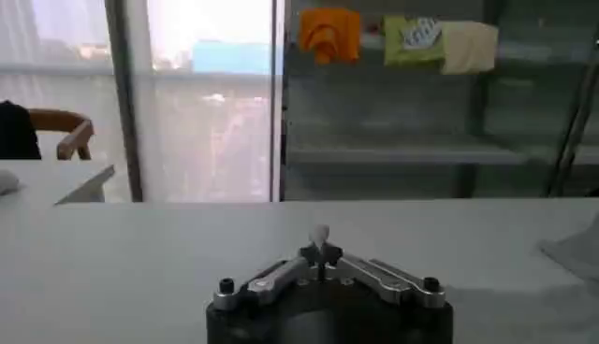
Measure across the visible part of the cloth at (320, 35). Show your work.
Real size ≈ 17.9 cm
Opposite edges: (299, 35), (359, 35)
Apparent size = 359 - 299 = 60 px
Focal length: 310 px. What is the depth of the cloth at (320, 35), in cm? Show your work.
Depth = focal length × real size / apparent size = 310 × 17.9 / 60 = 92.5 cm
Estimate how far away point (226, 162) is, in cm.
159.6
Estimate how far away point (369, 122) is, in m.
1.399
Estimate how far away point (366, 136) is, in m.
1.248
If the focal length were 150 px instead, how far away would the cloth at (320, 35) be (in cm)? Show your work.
Depth = focal length × real size / apparent size = 150 × 17.9 / 60 = 44.8 cm
